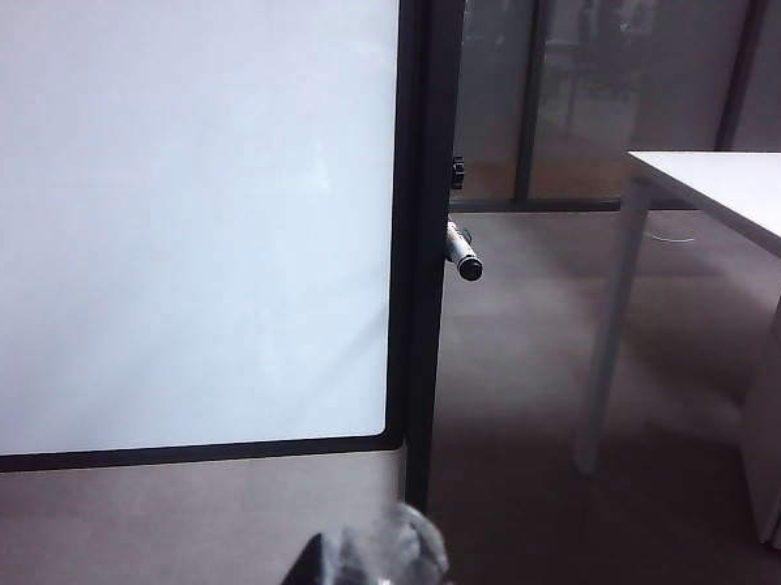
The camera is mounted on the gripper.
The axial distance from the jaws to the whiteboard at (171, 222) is thirty-one centimetres.
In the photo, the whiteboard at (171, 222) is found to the left of the gripper.
